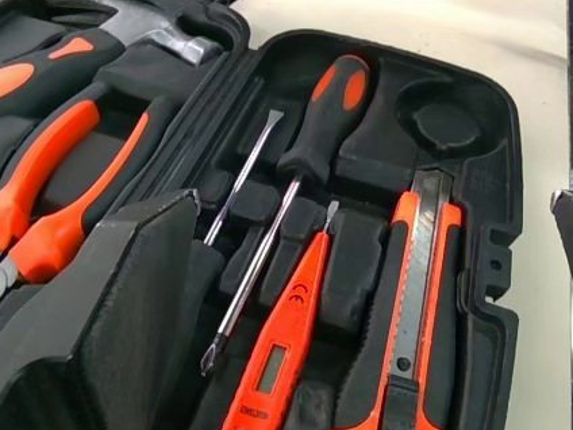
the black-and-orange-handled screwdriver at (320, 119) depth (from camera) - 25 centimeters.
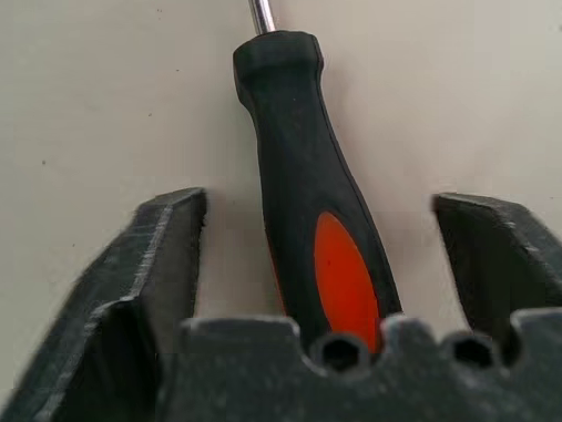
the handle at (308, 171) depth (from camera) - 9 centimeters.
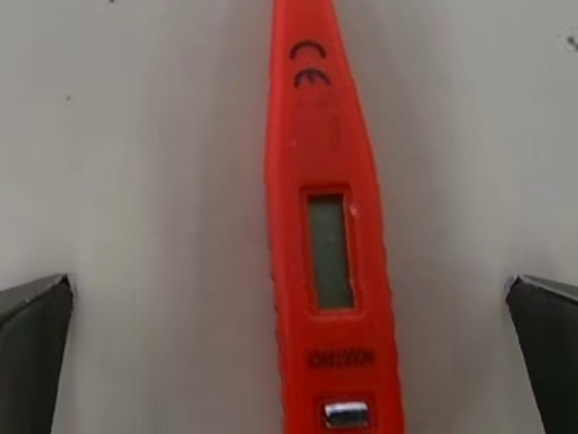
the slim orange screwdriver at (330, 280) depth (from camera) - 9 centimeters.
